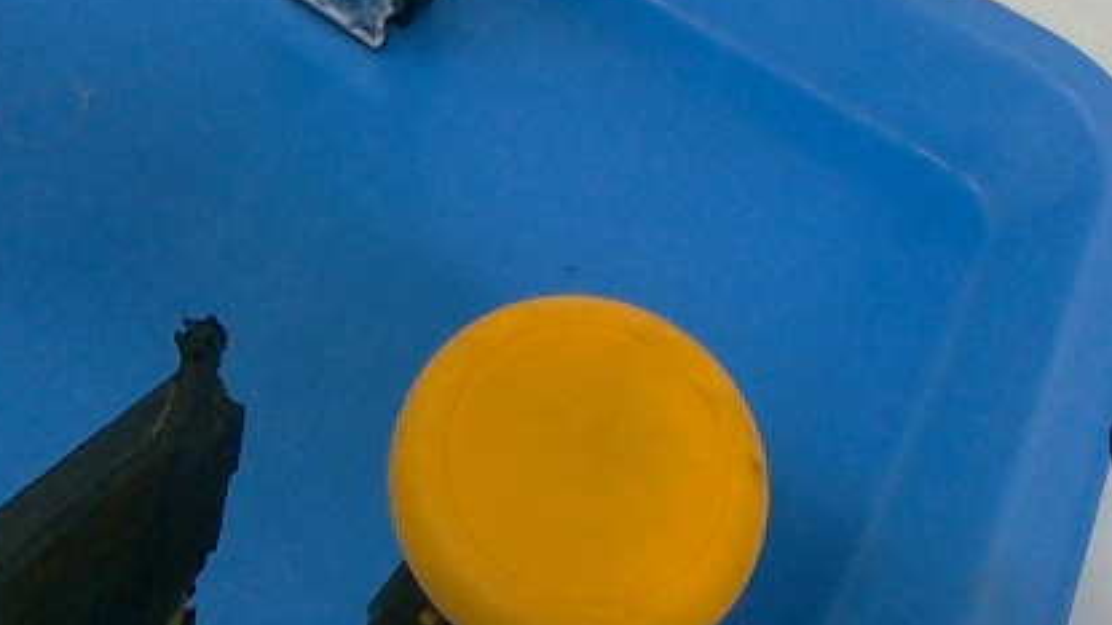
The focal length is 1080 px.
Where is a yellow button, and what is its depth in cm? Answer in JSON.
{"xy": [580, 486], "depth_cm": 10.2}
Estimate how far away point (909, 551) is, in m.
0.173
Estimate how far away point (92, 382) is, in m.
0.175
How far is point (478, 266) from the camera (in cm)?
20.1
